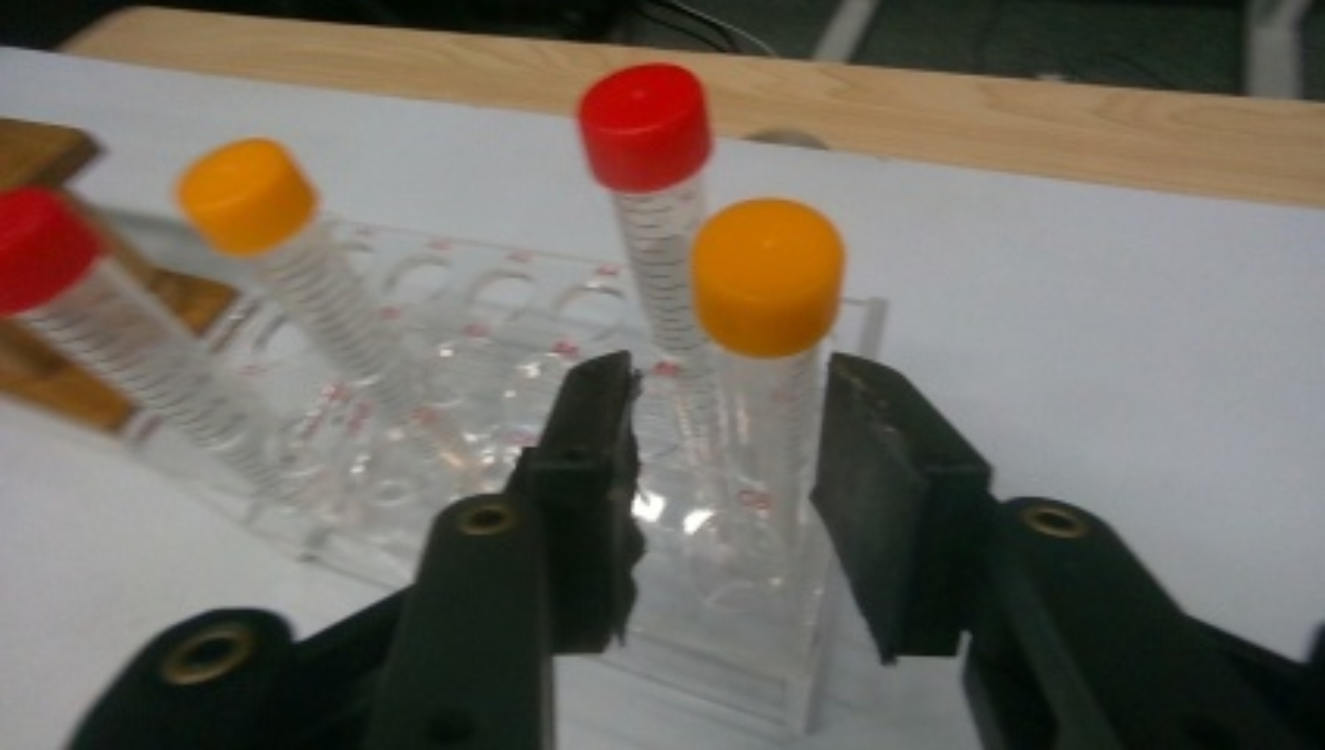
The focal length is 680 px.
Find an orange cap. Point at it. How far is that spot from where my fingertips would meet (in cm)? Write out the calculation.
Where the fingertips would meet: pixel (715, 414), depth ≈ 11.2 cm
Orange cap: pixel (770, 254), depth ≈ 9.0 cm
Forward = object depth - fingertip depth = 9.0 - 11.2 = -2.2 cm
Right of the fingertips ≈ 0.6 cm
Down from the fingertips ≈ -2.2 cm
Distance = √(forward² + right² + down²) = √((-2.2)² + 0.6² + (-2.2)²) = 3.2 cm
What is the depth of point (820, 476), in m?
0.104
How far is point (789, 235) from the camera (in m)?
0.091
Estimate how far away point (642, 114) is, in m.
0.102
